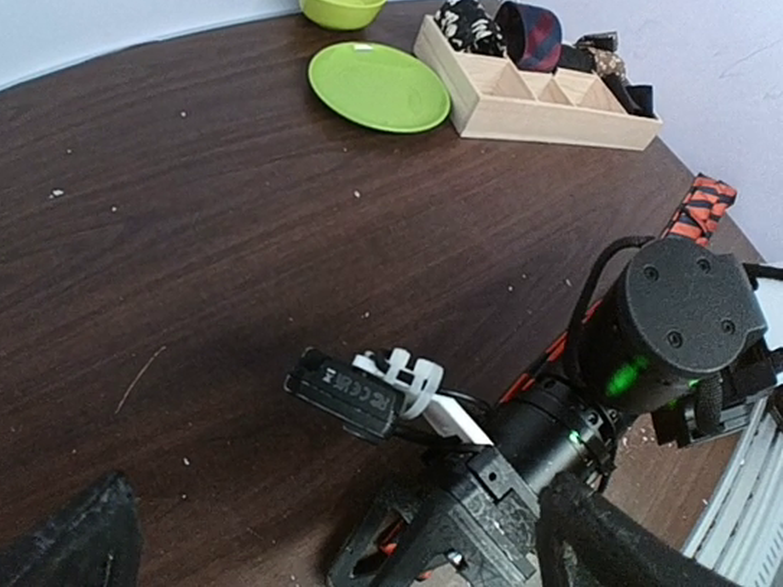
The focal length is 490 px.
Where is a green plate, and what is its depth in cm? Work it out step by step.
Pixel: (377, 85)
Edges: (310, 64), (449, 110)
Size in the image = sqrt((449 - 310)^2 + (110 - 64)^2) = 146 px
True size ≈ 15.2 cm
Distance from the camera = focal length * true size / size in the image = 490 * 15.2 / 146 = 51.0 cm
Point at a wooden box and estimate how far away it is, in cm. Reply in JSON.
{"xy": [567, 107], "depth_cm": 47.3}
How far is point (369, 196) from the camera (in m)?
0.412
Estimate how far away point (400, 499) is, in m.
0.252
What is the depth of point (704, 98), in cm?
56.8
